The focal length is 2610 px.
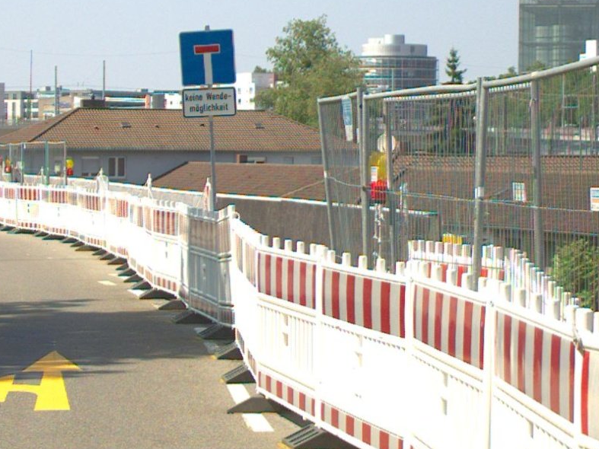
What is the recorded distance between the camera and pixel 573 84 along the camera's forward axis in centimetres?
1102

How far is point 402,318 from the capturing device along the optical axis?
12769 mm

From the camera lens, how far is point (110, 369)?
65.1 ft

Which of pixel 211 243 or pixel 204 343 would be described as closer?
pixel 204 343

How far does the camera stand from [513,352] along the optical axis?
10.0 m

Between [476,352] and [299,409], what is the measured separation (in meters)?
5.32

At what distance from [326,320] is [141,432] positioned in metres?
1.54

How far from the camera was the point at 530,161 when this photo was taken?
1248 cm

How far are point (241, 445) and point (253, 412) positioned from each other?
5.61ft

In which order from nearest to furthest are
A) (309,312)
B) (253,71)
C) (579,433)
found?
(579,433) → (309,312) → (253,71)

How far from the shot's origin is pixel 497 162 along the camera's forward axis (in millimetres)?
13277

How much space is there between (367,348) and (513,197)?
1.26m

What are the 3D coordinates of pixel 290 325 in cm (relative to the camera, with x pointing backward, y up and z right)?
(-1611, -62, -6)

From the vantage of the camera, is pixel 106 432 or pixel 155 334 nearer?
pixel 106 432

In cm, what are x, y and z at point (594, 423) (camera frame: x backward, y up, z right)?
(-799, -60, 90)

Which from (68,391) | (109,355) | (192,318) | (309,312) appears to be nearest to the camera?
(309,312)

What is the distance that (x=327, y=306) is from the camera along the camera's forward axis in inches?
581

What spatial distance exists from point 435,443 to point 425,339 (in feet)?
1.62

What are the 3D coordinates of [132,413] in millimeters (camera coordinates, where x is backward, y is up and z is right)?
(-16768, -1208, -1072)

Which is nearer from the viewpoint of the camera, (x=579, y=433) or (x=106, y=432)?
(x=579, y=433)

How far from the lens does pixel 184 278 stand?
28753 millimetres

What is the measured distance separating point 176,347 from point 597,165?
38.6ft

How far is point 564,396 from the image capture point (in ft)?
28.0
